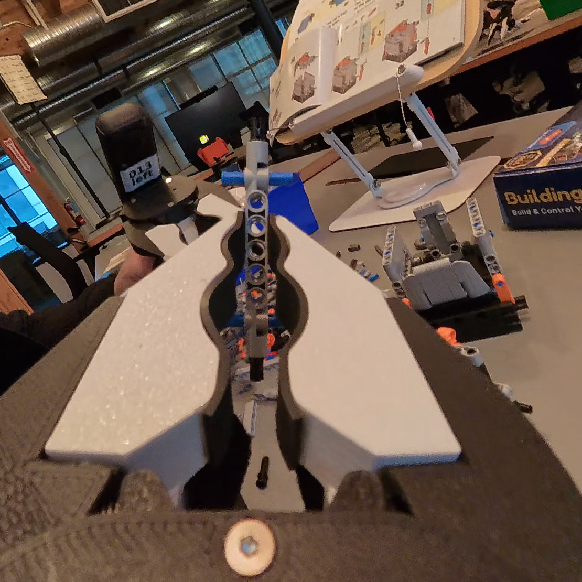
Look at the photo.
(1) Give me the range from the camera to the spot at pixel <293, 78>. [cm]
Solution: 61.2 cm
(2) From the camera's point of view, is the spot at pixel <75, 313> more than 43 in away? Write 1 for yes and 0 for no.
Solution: 0
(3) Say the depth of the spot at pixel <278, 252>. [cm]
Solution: 12.3 cm
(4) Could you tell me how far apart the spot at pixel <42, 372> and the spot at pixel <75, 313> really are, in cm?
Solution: 48.4 cm
